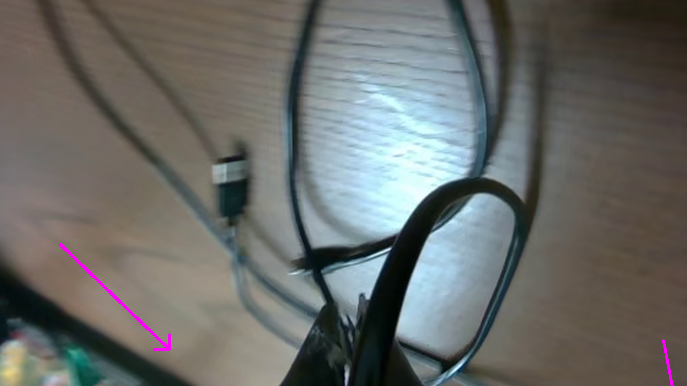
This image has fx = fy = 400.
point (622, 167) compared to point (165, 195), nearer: Point (622, 167)
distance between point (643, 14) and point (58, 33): 24.2 centimetres
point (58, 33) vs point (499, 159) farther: Point (58, 33)
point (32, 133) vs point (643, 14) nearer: Point (643, 14)
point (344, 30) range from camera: 13.4 centimetres
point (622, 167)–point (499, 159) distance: 3.5 centimetres
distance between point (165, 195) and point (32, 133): 11.6 centimetres
